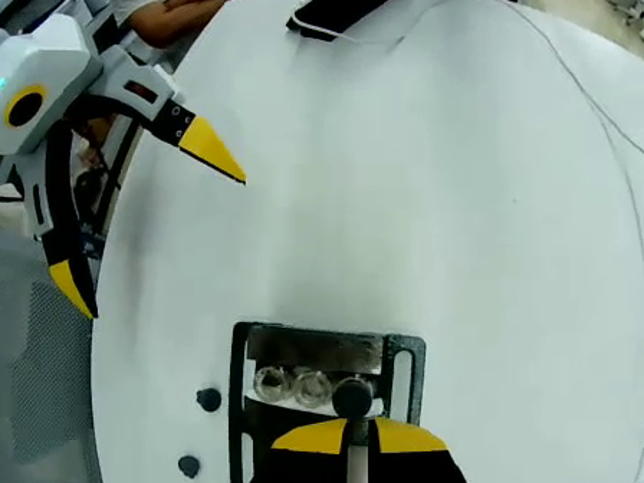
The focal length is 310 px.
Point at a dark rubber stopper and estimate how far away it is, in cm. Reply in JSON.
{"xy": [354, 393], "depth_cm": 13.8}
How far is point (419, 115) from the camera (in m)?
0.239
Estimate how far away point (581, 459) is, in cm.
17.0
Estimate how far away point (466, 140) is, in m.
0.231
